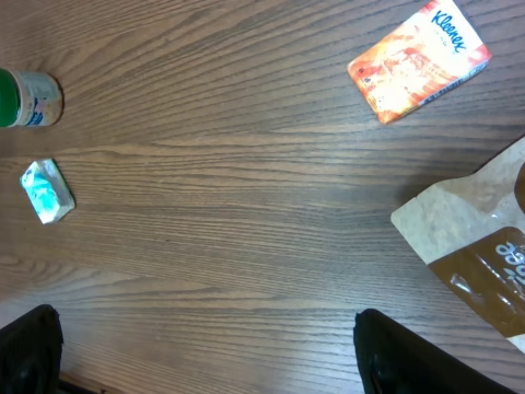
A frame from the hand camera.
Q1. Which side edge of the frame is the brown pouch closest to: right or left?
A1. Right

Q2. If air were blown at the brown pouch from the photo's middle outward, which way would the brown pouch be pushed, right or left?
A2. Right

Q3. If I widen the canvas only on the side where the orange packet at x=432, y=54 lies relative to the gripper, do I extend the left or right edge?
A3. Right

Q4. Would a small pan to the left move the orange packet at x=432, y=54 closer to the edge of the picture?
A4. Yes

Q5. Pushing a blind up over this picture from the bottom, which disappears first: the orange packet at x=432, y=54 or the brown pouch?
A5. The brown pouch

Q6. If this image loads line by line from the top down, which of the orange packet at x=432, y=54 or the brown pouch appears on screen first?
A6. The orange packet

